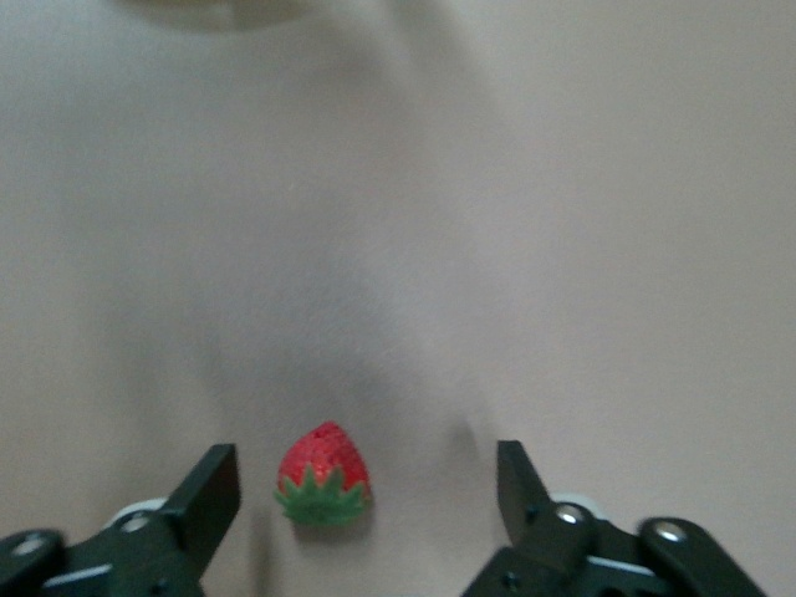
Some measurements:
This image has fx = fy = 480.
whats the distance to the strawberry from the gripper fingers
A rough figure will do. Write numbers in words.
Fifteen millimetres
